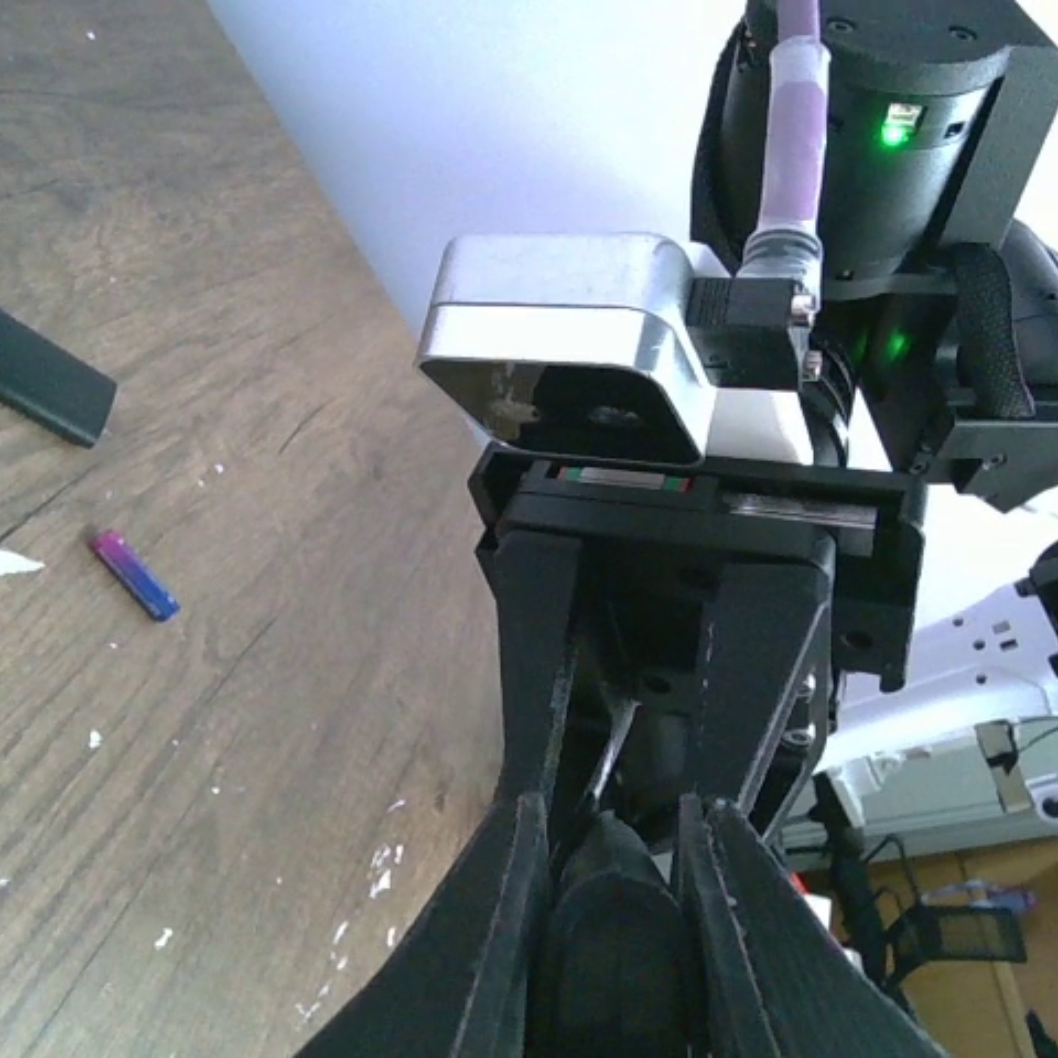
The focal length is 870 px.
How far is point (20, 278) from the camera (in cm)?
36.2
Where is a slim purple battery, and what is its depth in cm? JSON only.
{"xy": [115, 552], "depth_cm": 35.0}
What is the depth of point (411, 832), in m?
0.468
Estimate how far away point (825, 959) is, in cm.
6.2
